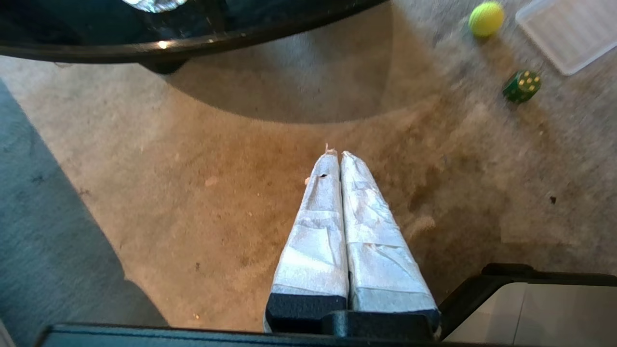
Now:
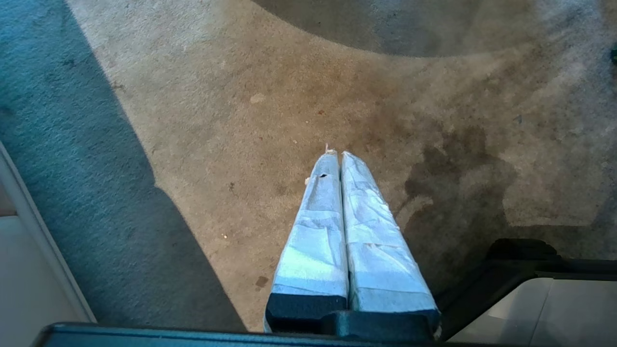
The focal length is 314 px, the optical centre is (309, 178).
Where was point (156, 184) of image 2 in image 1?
[126, 277]
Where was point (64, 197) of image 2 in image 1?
[36, 307]
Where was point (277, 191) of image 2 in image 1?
[241, 262]
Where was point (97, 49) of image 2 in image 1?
[63, 163]
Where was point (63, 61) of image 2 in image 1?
[32, 179]
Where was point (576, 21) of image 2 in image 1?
[468, 72]
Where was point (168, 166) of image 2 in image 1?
[136, 257]
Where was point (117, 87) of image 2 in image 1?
[83, 193]
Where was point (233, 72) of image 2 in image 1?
[187, 162]
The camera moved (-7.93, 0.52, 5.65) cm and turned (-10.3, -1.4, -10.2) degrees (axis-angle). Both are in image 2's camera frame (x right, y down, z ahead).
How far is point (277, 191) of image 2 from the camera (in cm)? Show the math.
Same point in image 1: (241, 262)
Lens distortion: small
Corrected for the turn = (241, 262) rotated by (10.3, 1.4, 10.2) degrees = (242, 192)
Parallax in x = 242 − 277 = -35 px
Pixels from centre = 242 − 309 = -67 px
Depth = (focal length × move right − pixels from centre × move ahead) / parallax = (314 × (-7.93) − (-67) × 5.65) / (-35) = (-2490.02 − (-378.55)) / (-35) = -2111.47 / (-35) = 60.3 cm
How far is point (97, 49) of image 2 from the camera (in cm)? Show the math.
Same point in image 1: (63, 163)
Lens distortion: small
Corrected for the turn = (63, 163) rotated by (10.3, 1.4, 10.2) degrees = (78, 62)
Parallax in x = 78 − 97 = -19 px
Pixels from centre = 78 − 309 = -231 px
Depth = (focal length × move right − pixels from centre × move ahead) / parallax = (314 × (-7.93) − (-231) × 5.65) / (-19) = (-2490.02 − (-1305.15)) / (-19) = -1184.87 / (-19) = 62.4 cm
